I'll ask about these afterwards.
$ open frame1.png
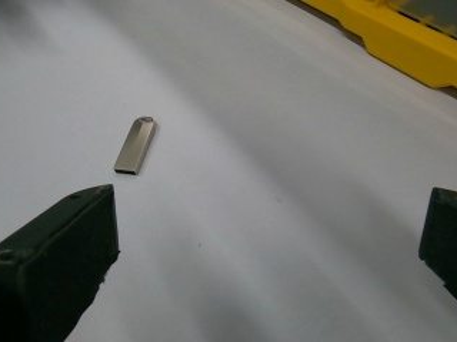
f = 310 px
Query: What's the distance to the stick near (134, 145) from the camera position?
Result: 17.1 centimetres.
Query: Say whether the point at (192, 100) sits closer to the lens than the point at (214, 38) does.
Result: Yes.
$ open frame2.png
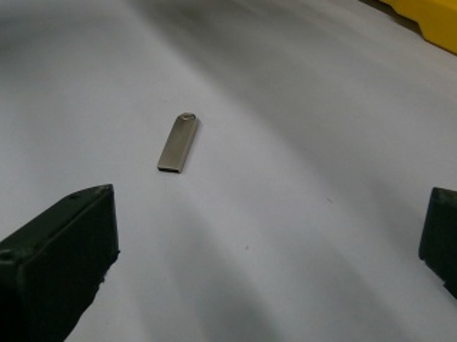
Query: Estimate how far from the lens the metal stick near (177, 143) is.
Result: 16.8 centimetres.
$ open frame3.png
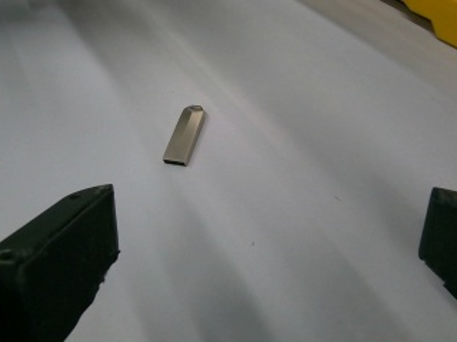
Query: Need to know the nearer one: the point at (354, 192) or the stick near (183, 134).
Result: The point at (354, 192).
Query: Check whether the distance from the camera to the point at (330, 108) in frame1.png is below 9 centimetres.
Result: No.
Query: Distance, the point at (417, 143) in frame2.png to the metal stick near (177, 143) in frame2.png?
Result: 12.2 centimetres.
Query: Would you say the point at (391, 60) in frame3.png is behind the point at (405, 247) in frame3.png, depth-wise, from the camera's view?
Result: Yes.
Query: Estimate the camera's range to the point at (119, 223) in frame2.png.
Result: 14.9 centimetres.
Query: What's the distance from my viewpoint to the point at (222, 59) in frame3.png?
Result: 20.2 centimetres.
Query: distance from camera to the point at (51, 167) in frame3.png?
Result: 17.0 centimetres.
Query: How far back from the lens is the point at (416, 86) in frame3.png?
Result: 16.9 centimetres.
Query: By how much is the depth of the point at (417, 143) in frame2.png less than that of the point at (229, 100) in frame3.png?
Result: 3.1 centimetres.
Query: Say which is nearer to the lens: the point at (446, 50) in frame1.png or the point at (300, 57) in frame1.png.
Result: The point at (446, 50) in frame1.png.
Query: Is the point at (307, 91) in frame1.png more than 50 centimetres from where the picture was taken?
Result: No.
